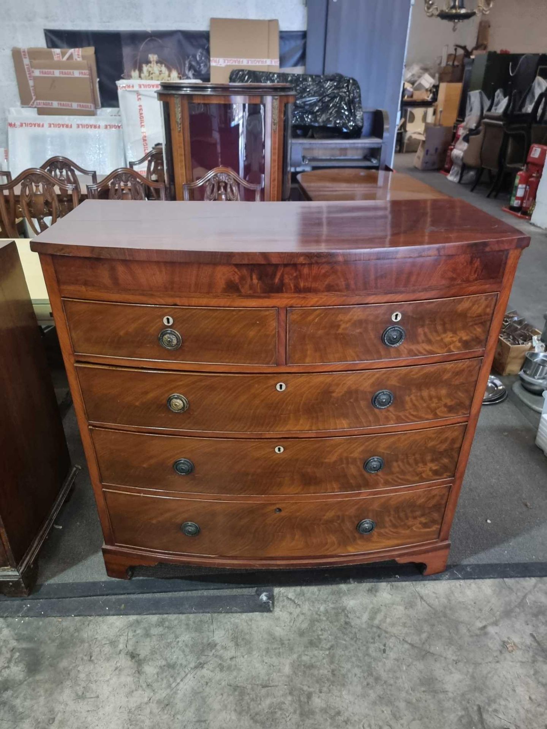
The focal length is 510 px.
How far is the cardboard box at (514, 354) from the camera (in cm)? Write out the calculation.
Edges: (495, 348), (531, 348)
Physical size: about 21.9 cm
Apparent size = 531 - 495 = 36 px
Distance from the camera = focal length * physical size / apparent size = 510 * 21.9 / 36 = 310.2 cm
